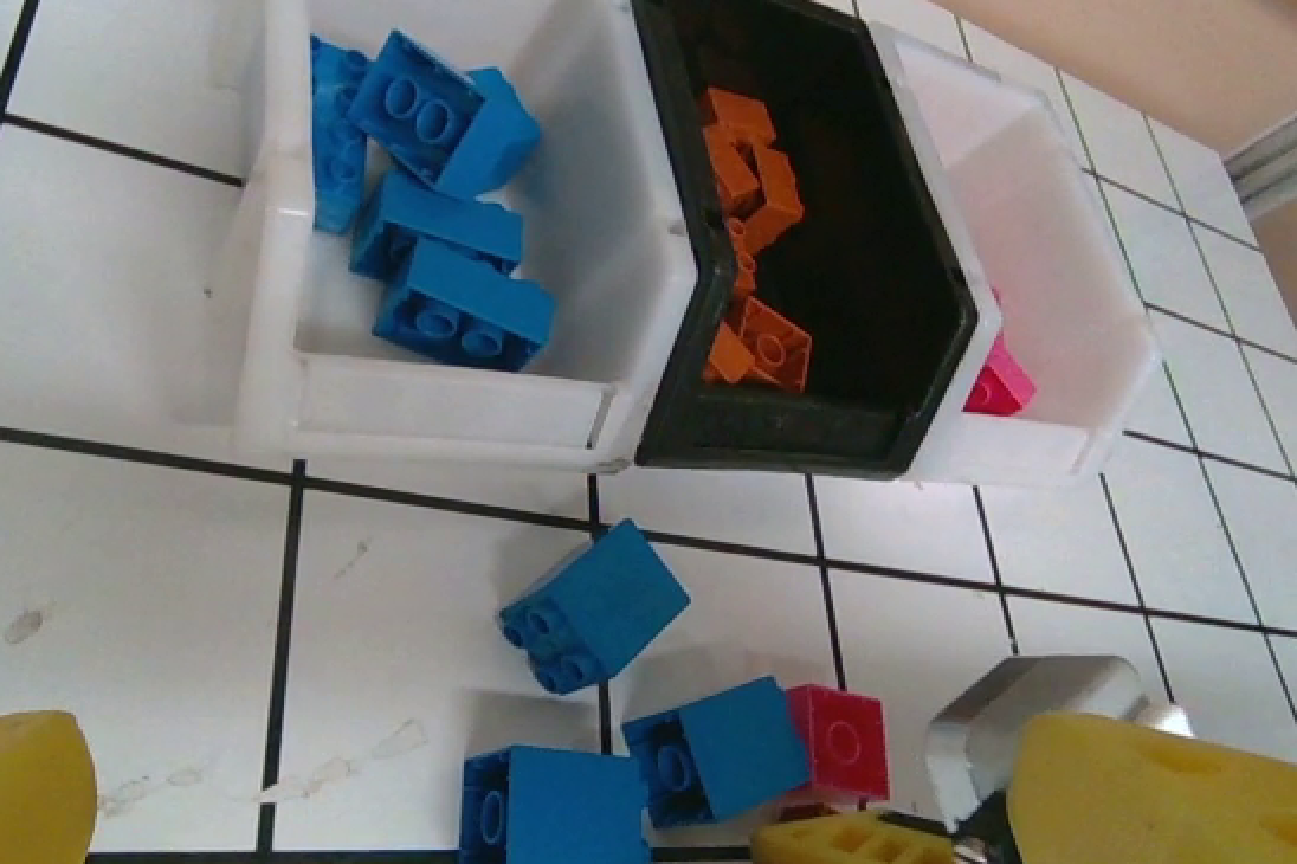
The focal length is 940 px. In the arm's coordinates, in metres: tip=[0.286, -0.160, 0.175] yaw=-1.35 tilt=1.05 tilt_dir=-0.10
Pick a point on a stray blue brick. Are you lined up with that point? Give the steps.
Stray blue brick: at (604, 602)
Spot straight below the gripper: (208, 854)
Offset right in the image ≈ 0.092 m
Offset up in the image ≈ 0.067 m
Image right, in the arm's axes = (cos(yaw), sin(yaw)) = (cos(-1.35), sin(-1.35)) = (0.219, -0.976)
Image up, in the arm's axes = (-sin(yaw), cos(yaw)) = (0.976, 0.219)
Move = offset right × image right + offset up × image up = 0.092 × (0.219, -0.976) + 0.067 × (0.976, 0.219) = (0.086, -0.075) m
Goal = tip + move = (0.286, -0.160) + (0.086, -0.075) = (0.372, -0.235) m
Distance to move = √(0.086² + (-0.075)²) = 0.114 m
Lined up (within 0.02 m)? 0.114 ≥ 0.02, so no
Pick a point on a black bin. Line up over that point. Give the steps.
Black bin: at (867, 275)
Spot straight below the gripper: (208, 854)
Offset right in the image ≈ 0.197 m
Offset up in the image ≈ 0.203 m
Image right, in the arm's axes = (cos(yaw), sin(yaw)) = (cos(-1.35), sin(-1.35)) = (0.219, -0.976)
Image up, in the arm's axes = (-sin(yaw), cos(yaw)) = (0.976, 0.219)
Move = offset right × image right + offset up × image up = 0.197 × (0.219, -0.976) + 0.203 × (0.976, 0.219) = (0.241, -0.148) m
Goal = tip + move = (0.286, -0.160) + (0.241, -0.148) = (0.527, -0.308) m
Distance to move = √(0.241² + (-0.148)²) = 0.283 m
Lined up already (within 0.02 m)? 0.283 ≥ 0.02, so no
